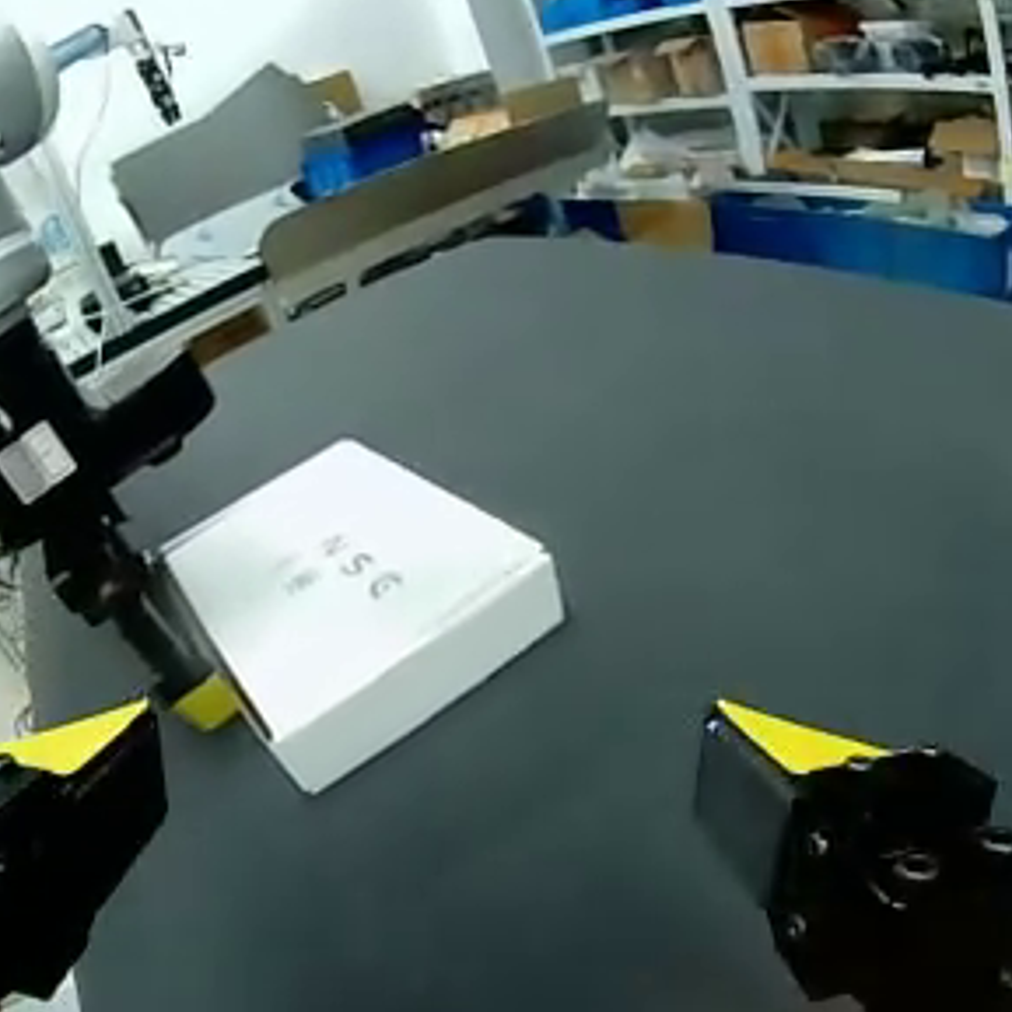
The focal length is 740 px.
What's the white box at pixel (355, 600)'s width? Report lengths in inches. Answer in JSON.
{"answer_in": 5.3}

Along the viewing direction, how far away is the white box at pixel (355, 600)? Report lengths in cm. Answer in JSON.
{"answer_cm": 31.9}

